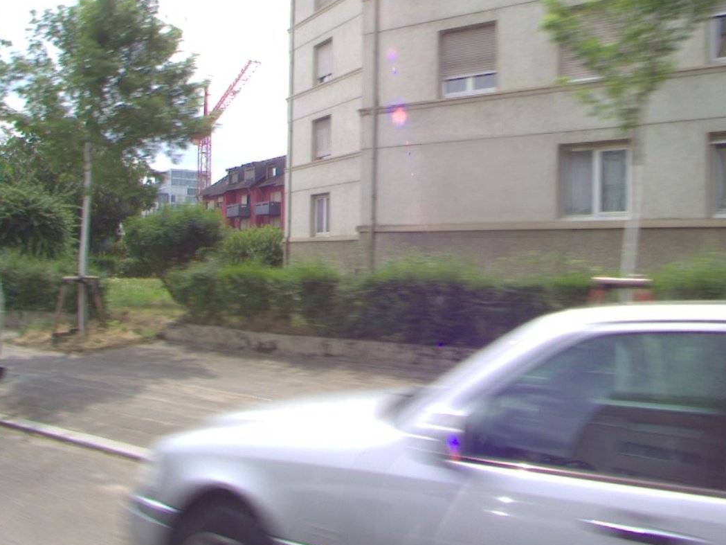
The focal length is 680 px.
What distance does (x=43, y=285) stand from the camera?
14.2 m

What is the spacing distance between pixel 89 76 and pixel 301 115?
63.4 feet

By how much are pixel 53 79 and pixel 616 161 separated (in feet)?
37.4

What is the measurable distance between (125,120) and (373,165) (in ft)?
24.6

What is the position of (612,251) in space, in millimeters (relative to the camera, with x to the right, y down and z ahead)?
(5408, -441, 14306)

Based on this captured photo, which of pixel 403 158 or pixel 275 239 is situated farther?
pixel 275 239

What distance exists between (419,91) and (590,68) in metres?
11.1

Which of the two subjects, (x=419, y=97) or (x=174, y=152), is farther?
(x=419, y=97)

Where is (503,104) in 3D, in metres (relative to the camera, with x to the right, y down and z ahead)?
(3.36, -3.85, 15.80)

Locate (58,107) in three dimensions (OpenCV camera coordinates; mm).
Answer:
(-5443, -2867, 12564)

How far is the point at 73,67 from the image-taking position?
33.3 ft

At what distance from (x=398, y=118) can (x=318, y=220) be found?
11.3 meters

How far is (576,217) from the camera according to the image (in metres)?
15.0

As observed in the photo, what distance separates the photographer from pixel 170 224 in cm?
1568

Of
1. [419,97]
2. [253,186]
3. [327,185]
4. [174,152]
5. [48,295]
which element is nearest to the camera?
[174,152]

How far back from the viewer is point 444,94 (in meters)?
16.9

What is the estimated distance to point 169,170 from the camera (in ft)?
37.3

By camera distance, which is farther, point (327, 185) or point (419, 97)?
point (327, 185)

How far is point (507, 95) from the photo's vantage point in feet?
51.4

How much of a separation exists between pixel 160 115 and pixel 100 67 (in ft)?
3.32

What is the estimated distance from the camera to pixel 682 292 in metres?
7.09

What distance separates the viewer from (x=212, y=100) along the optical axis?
41.5ft

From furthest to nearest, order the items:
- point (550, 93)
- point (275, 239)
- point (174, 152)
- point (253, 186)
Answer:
point (253, 186), point (275, 239), point (550, 93), point (174, 152)
